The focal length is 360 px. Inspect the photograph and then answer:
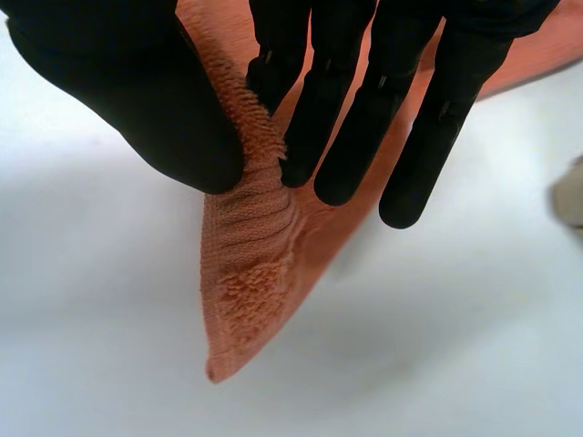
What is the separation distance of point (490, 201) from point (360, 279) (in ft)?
0.319

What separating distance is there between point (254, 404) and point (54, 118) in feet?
0.677

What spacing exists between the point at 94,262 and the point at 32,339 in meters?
0.053

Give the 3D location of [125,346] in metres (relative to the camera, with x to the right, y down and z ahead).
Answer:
(-0.093, 0.075, 0.203)

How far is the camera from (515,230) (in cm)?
22.3

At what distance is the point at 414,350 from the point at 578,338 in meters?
0.105

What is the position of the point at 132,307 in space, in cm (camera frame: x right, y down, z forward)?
(-8.9, 5.3, 20.5)

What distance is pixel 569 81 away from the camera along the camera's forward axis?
0.833ft

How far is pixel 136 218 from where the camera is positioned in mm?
210

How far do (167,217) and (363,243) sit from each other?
11.7cm

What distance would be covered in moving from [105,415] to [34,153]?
15.7cm

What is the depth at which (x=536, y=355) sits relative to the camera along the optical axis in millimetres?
215

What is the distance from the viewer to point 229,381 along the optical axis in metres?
0.204

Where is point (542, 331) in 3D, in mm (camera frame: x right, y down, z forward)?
(155, 71, 217)

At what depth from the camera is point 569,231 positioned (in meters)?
0.228

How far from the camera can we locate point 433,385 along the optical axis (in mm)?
210

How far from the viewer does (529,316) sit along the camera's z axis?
0.712ft

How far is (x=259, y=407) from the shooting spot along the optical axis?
20.4 cm
